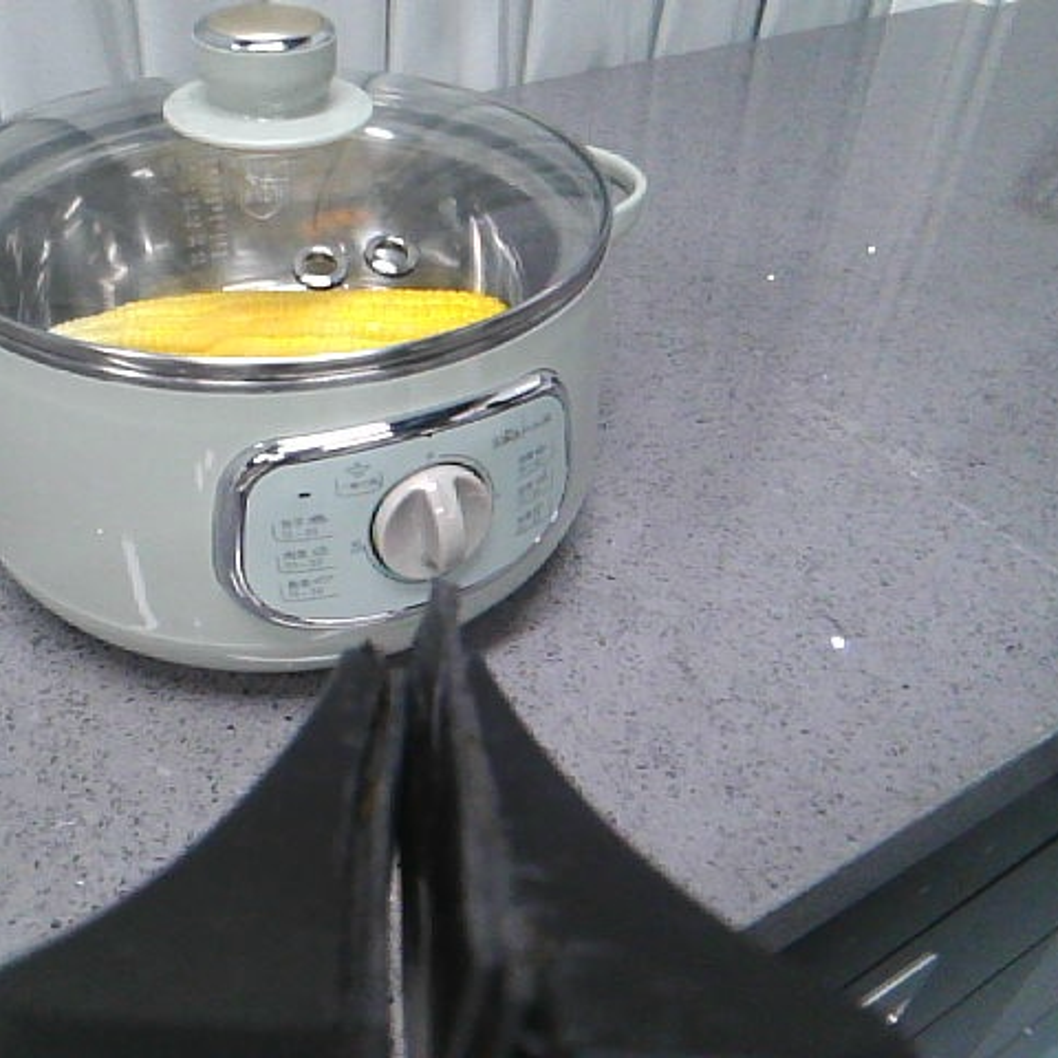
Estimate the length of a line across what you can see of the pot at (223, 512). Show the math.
Actual span ≈ 26.2 cm
Edge pixels: (20, 582), (504, 106)
Span in the image = √((504 - 20)² + (582 - 106)²) = 679 px
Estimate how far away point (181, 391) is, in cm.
29.2
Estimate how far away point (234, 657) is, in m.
0.352
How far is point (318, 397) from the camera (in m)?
0.297
